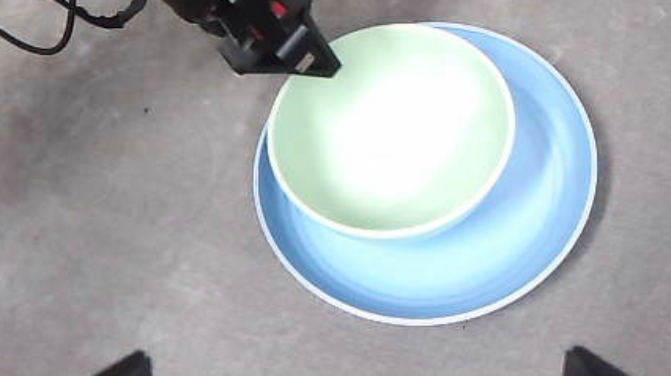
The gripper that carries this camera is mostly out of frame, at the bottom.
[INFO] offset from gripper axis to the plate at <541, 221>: right: 10.6cm, down: 8.7cm
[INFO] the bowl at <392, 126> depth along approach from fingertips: 32.3cm
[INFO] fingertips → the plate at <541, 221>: 30.7cm
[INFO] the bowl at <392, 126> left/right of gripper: right
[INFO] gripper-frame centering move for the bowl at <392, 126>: right: 2.2cm, down: 4.3cm
